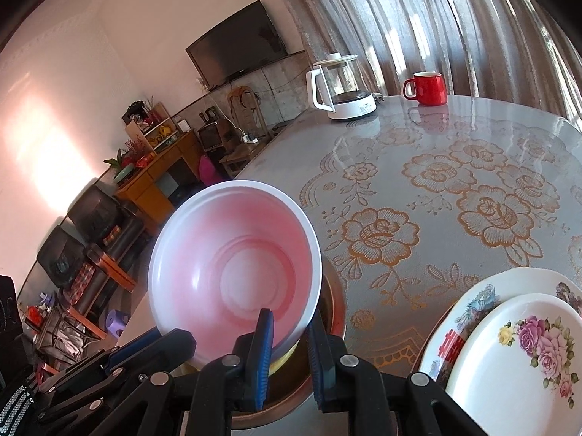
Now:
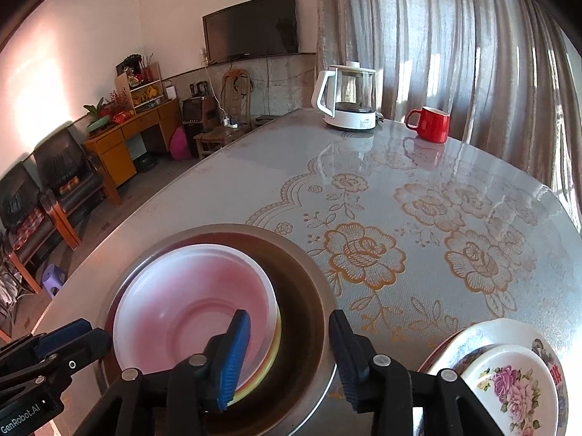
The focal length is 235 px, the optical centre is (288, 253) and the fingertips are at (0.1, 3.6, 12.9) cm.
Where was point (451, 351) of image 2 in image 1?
[457, 311]
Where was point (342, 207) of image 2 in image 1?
[355, 197]
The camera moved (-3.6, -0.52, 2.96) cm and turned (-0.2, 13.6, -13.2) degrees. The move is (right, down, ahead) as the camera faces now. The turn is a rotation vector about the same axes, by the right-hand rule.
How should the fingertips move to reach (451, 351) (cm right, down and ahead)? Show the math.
Same point in image 1: (457, 311)
Lens distortion: too large to triangulate
Depth ≈ 11.7 cm
Right of the camera ≈ 10.7 cm
Down from the camera ≈ 6.4 cm
Offset = (right, down, depth) − fingertips = (10.7, 6.4, 11.7) − (0.1, 3.6, 12.9) = (10.6, 2.8, -1.2) cm
Between the fingers? no
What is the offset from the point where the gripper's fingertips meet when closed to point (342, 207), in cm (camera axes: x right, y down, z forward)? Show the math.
Same point in image 1: (355, 197)
Lens distortion: too large to triangulate
Depth ≈ 29.0 cm
Right of the camera ≈ 6.8 cm
Down from the camera ≈ -5.9 cm
Offset = (right, down, depth) − fingertips = (6.8, -5.9, 29.0) − (0.1, 3.6, 12.9) = (6.7, -9.5, 16.1) cm
Between the fingers? no
